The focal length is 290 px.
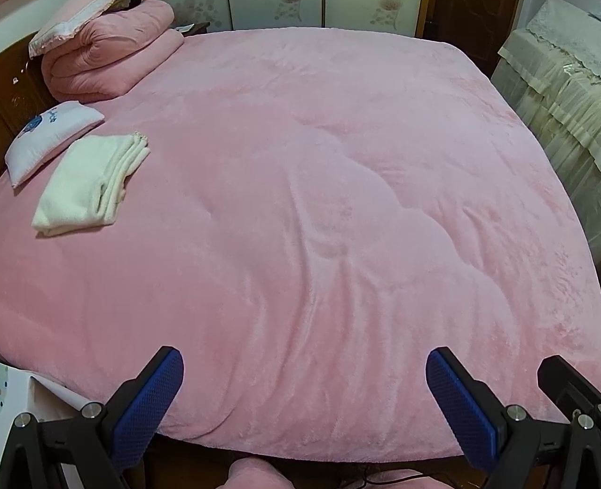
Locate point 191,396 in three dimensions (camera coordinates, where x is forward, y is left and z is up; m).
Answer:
(0.345, 0.155, -0.212)

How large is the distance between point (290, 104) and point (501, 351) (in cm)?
74.4

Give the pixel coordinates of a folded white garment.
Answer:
(86,184)

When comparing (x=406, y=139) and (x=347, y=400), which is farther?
(x=406, y=139)

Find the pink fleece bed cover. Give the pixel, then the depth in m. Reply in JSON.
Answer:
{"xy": [327, 193], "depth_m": 0.523}

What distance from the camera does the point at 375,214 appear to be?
0.49 metres

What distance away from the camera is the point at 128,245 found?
1.577ft

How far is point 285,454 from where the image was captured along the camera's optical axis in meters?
0.33

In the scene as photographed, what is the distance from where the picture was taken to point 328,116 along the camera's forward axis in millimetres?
681

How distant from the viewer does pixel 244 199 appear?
0.52m

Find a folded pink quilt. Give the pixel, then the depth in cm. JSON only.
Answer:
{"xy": [109, 52], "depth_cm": 77.0}

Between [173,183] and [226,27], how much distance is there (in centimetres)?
192.7

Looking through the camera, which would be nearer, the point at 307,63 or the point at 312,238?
the point at 312,238

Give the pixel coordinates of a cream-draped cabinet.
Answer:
[585,127]

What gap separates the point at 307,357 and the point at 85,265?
0.47 metres

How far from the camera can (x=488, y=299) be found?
0.40 meters

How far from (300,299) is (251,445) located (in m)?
0.23

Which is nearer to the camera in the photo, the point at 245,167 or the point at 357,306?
the point at 357,306

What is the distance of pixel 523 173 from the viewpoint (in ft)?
1.90

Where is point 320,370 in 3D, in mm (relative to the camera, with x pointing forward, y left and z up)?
(357, -26, -167)

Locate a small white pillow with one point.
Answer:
(51,139)

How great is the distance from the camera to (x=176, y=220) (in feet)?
1.66
